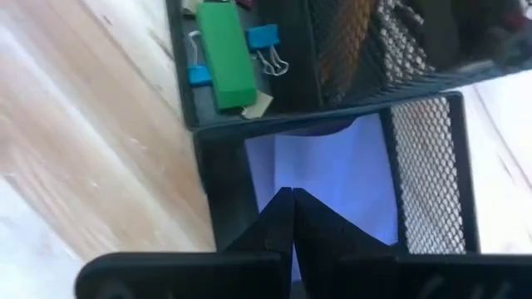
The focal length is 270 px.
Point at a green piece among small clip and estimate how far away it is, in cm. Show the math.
Location: (229, 53)
Edges: (205, 58), (247, 49)
Size in pixels = sqrt((247 - 205)^2 + (58 - 49)^2) = 43 px
Real size ≈ 2.0 cm
Distance = focal length * real size / size in pixels = 270 * 2.0 / 43 = 12.6 cm
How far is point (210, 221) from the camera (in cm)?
13.7
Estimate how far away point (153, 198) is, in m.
0.133
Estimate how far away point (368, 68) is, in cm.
9.5
